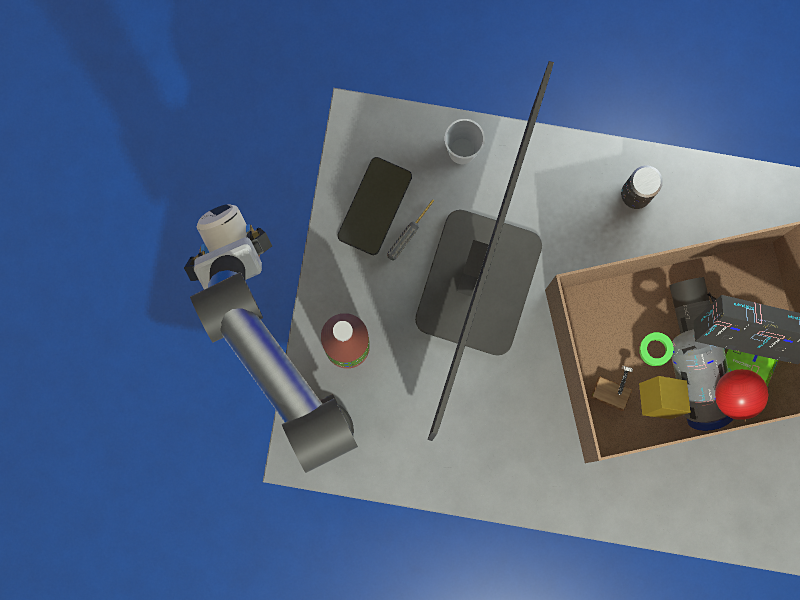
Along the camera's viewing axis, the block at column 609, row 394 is 3.17 metres out.
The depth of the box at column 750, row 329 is 2.95 metres.
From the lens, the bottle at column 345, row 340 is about 2.92 metres away.
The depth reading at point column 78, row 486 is 3.86 metres.
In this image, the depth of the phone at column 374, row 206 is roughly 3.23 metres.
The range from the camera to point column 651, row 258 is 3.04 metres.
